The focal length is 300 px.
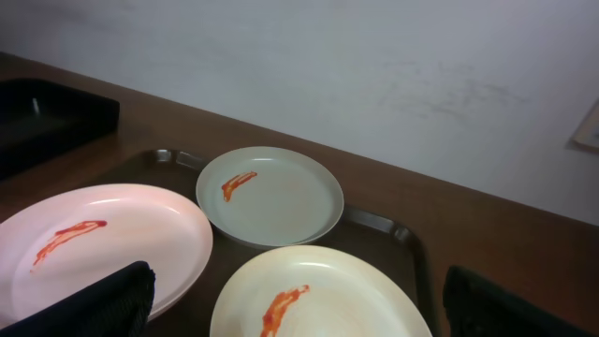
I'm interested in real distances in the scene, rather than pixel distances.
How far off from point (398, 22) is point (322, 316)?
476mm

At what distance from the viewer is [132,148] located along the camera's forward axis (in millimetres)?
472

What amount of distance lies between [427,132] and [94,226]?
54.6 cm

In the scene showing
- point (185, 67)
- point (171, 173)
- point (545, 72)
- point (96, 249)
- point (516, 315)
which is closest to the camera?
point (516, 315)

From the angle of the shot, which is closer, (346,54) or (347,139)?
(346,54)

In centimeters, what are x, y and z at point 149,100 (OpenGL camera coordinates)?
(-31.7, 14.3, -64.9)

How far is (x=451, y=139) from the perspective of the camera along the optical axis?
572mm

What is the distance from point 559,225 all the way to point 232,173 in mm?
587

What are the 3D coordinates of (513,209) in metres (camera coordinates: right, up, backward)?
(0.406, -0.078, -0.563)

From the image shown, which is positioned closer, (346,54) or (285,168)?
(285,168)

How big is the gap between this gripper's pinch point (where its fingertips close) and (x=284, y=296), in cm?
21.4

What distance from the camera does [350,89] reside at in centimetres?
57.9

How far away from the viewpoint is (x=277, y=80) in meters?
0.60

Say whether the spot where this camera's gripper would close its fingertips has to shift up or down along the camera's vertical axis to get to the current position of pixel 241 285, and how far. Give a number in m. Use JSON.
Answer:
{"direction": "down", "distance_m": 0.073}

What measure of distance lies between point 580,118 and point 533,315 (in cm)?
63.5

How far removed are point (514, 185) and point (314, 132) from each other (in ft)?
1.31

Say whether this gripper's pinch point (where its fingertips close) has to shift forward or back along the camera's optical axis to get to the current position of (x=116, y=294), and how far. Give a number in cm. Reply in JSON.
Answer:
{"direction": "back", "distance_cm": 1.8}

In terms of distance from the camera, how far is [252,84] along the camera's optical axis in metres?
0.62

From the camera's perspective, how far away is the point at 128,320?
8.3cm

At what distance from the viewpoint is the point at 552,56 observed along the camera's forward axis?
48.7 cm

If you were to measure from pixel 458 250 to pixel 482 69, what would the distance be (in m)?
0.31

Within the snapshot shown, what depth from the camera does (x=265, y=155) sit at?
462 millimetres

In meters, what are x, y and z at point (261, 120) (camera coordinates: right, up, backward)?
(-0.075, 0.100, -0.647)

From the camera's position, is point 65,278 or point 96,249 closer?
point 65,278

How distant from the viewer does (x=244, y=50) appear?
1.950ft

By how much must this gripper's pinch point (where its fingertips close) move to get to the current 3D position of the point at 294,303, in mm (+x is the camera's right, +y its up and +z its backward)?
(-2, -94, -191)

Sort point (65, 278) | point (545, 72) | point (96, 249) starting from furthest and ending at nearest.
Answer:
point (545, 72)
point (96, 249)
point (65, 278)
